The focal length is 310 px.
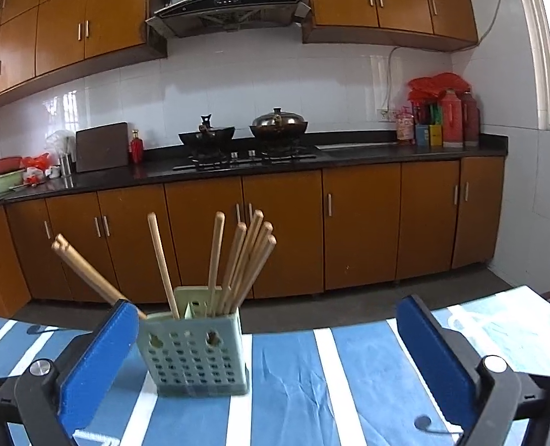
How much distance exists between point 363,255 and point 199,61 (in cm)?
159.2

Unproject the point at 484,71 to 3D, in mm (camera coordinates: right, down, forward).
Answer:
(1386, -975, 1525)

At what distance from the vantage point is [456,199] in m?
1.565

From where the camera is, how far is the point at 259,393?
0.387 m

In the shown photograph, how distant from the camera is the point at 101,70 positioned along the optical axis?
1.731 metres

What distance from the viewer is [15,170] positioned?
172.3 cm

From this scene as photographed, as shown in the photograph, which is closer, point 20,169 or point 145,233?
point 145,233

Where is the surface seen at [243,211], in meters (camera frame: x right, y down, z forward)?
(-0.156, -0.056, 1.528)

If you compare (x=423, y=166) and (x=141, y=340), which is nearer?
(x=141, y=340)

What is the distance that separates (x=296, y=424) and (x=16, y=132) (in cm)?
282.5

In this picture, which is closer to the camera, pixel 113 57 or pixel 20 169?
pixel 113 57

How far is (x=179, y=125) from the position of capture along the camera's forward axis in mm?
1929

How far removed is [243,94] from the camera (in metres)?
1.895

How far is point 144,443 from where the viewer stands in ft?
0.959

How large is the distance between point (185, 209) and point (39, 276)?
3.879ft

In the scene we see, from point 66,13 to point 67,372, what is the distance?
2194 mm

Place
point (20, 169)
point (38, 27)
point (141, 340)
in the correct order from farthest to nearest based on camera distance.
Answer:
point (20, 169)
point (38, 27)
point (141, 340)

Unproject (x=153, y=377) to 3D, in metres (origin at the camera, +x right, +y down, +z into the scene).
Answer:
(-0.165, 0.214, 0.366)

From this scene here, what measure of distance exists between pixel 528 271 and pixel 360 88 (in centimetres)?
160.8

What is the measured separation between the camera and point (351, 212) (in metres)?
1.561

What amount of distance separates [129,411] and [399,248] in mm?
1585

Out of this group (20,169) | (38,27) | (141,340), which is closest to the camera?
(141,340)

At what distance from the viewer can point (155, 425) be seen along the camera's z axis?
1.062ft
